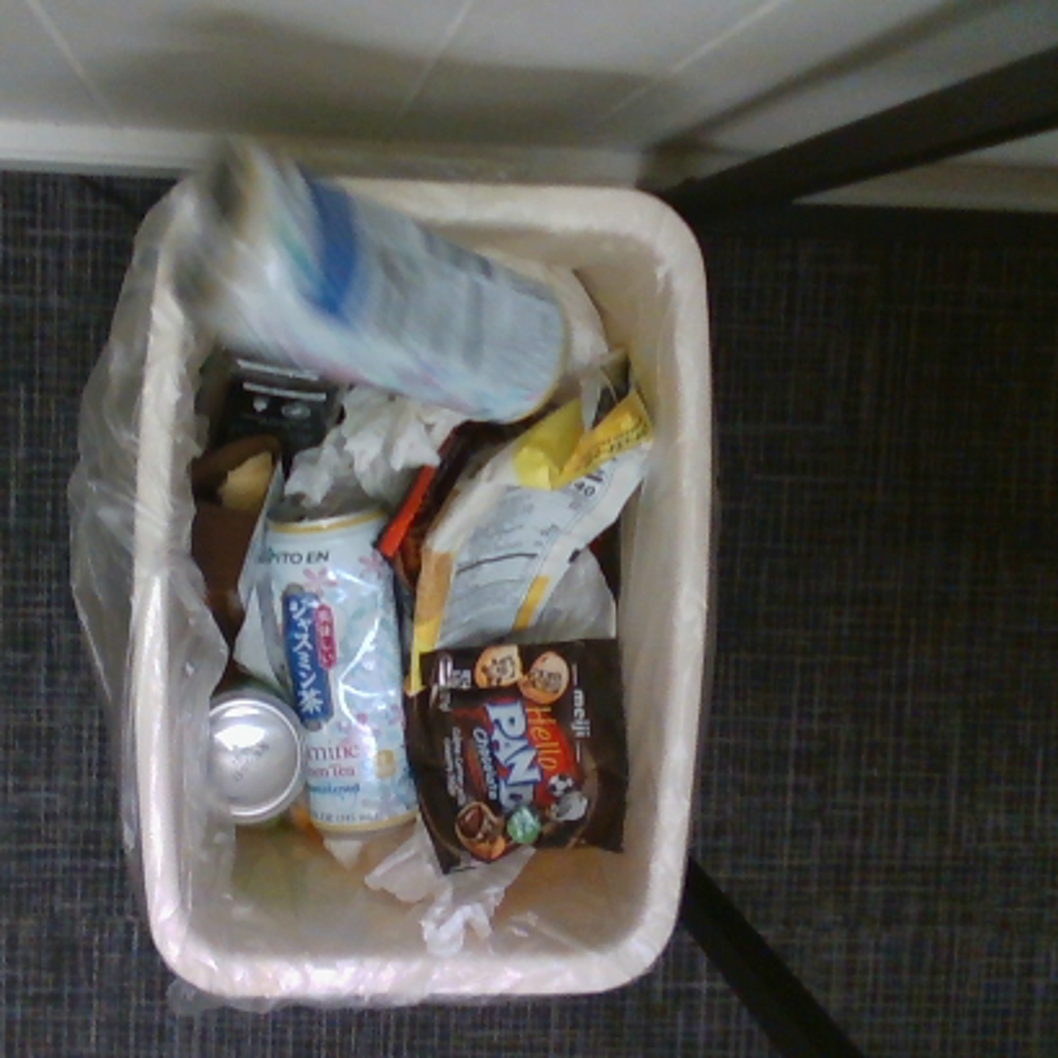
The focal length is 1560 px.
Tell me the distance from the camera to the rubbish at (516,754). I need it in inches. Leave out the unit.

26.5

Is the rubbish at (516,754) small enough across to fit a 2 in opening? Yes or no?

No.

